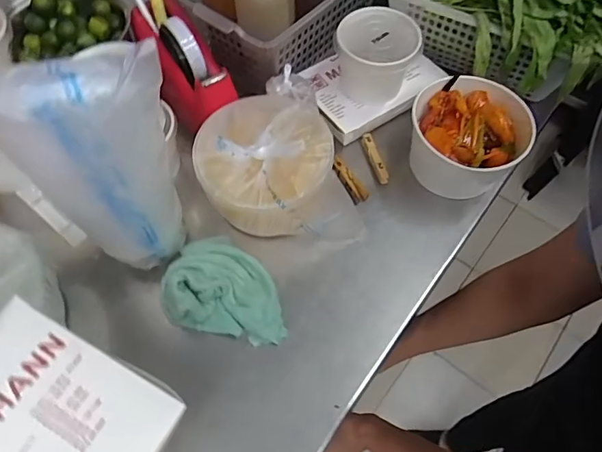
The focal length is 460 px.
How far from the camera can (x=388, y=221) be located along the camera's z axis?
0.553m

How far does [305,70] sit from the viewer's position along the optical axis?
2.043 feet

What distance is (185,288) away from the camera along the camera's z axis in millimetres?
470

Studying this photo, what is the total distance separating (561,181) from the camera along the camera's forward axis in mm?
1446

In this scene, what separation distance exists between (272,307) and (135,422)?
20.6 cm

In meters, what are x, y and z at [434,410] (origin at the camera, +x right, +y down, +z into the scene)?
(0.373, 0.516, 1.300)

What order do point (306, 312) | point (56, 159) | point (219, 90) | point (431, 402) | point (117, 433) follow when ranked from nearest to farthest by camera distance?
point (117, 433), point (56, 159), point (306, 312), point (219, 90), point (431, 402)

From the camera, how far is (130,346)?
51.6 cm

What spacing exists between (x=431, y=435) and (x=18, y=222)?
102.1 cm

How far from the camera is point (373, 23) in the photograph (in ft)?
1.799

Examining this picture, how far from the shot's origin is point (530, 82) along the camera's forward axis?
55.1 cm

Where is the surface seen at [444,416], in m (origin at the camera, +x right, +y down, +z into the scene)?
(0.398, 0.528, 1.290)

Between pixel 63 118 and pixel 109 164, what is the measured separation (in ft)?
0.176

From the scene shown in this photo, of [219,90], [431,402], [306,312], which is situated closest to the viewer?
[306,312]

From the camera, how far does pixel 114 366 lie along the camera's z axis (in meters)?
0.321

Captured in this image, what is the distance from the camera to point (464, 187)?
55.7 centimetres

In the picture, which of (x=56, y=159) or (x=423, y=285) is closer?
(x=56, y=159)

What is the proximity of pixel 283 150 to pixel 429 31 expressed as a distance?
29.3 centimetres

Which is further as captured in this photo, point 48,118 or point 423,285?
point 423,285

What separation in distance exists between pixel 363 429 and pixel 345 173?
0.308m

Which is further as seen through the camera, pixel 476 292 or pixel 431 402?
pixel 431 402

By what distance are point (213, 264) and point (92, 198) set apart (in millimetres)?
154

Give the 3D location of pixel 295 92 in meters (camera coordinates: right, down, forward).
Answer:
(-0.007, -0.158, 0.547)
